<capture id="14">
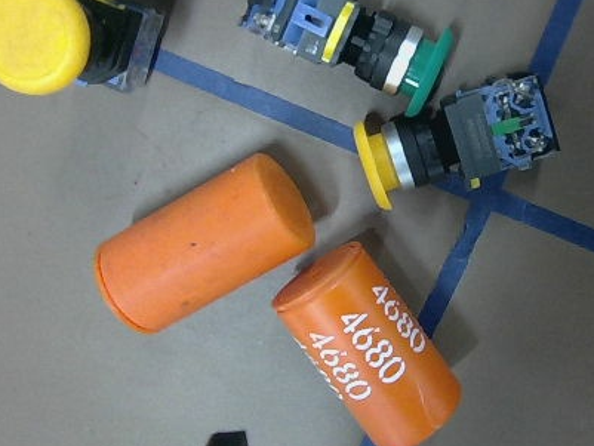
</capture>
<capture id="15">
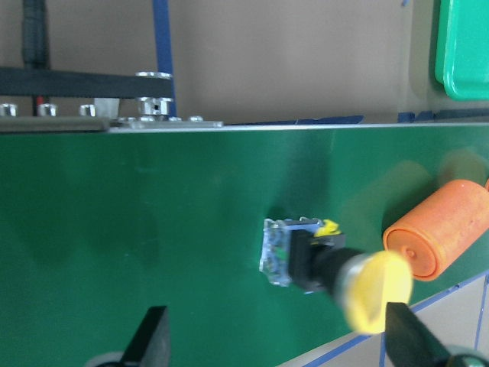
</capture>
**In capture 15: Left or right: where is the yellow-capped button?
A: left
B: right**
B: right

